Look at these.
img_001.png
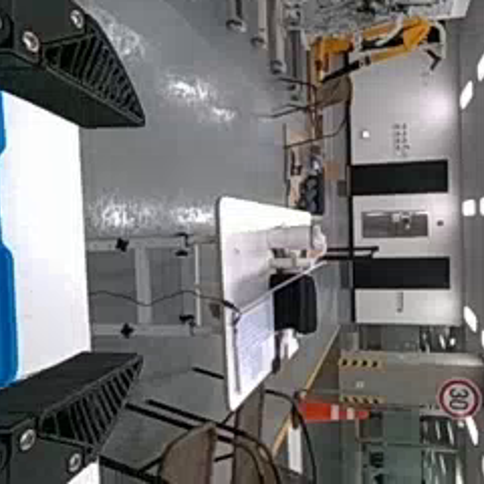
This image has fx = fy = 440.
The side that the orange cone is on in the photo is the right.
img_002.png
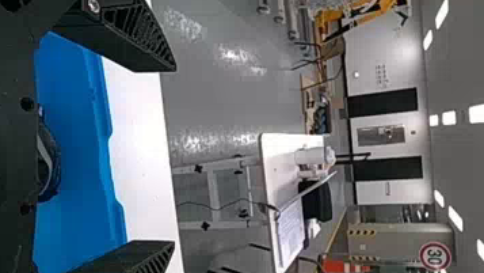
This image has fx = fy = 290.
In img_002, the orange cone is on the right.
